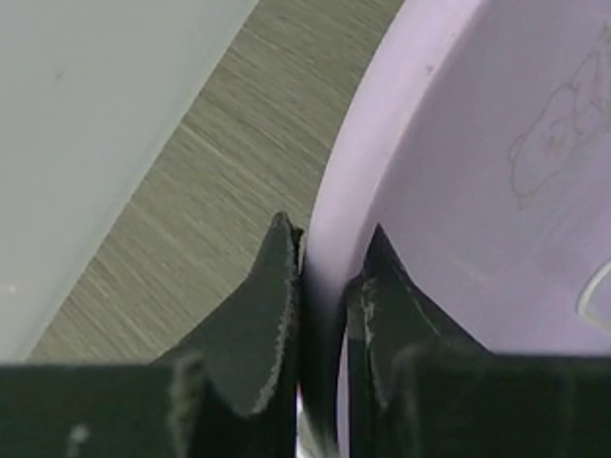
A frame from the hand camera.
<question>What is the depth value of point (248, 234)? Tell me briefly.</question>
<answer>35.1 cm or so.</answer>
<question>Range to point (284, 227)? Tell me briefly.</question>
<answer>Looks like 14.0 cm.</answer>
<question>Checking: how far is point (321, 293) from my camera right now? Tell me briefly.</question>
<answer>I'd say 11.3 cm.</answer>
<question>In terms of distance from the camera, does point (567, 108) exceed point (561, 264)?</question>
<answer>no</answer>
